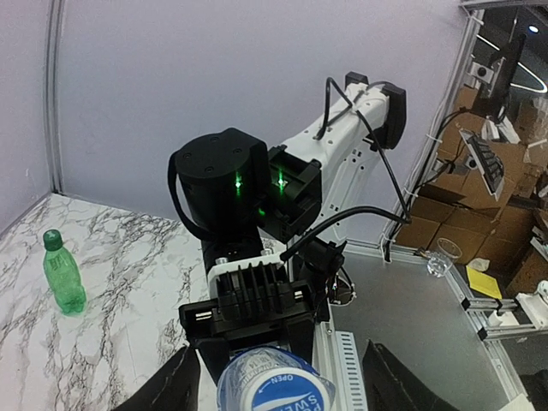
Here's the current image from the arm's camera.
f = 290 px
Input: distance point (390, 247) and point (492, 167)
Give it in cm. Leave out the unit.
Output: 38
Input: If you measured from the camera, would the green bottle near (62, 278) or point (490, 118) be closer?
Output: green bottle near (62, 278)
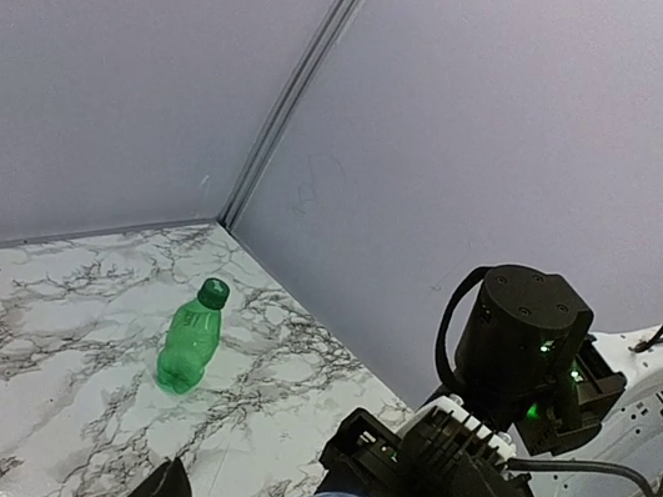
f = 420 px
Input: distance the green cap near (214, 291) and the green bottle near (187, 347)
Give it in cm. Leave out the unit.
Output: 8
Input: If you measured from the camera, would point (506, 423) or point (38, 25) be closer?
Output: point (506, 423)
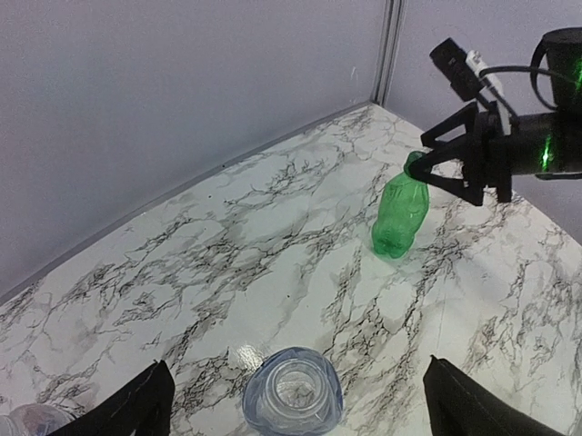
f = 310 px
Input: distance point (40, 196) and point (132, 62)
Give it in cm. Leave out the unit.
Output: 24
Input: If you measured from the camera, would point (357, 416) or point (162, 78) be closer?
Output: point (357, 416)
